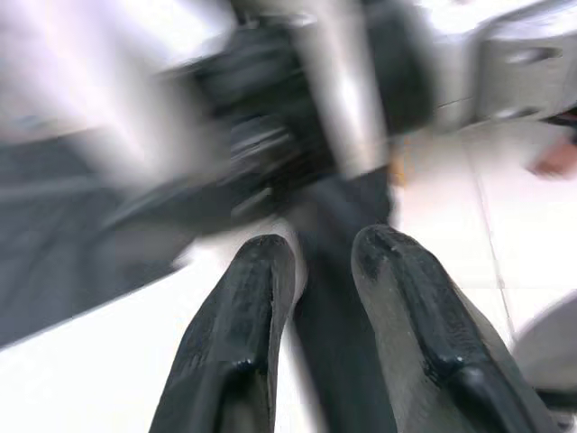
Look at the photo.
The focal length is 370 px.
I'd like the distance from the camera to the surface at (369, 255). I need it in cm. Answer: Approximately 8.6 cm.
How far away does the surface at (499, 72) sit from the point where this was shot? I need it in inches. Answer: Its depth is about 4.5 in.
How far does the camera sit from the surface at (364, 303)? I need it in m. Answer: It's 0.097 m away.
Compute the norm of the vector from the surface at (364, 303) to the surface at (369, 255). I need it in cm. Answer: Estimated: 1.7 cm.
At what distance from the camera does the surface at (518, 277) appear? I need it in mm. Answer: The camera is 859 mm from the surface at (518, 277).
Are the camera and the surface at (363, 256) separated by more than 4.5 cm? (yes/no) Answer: Yes
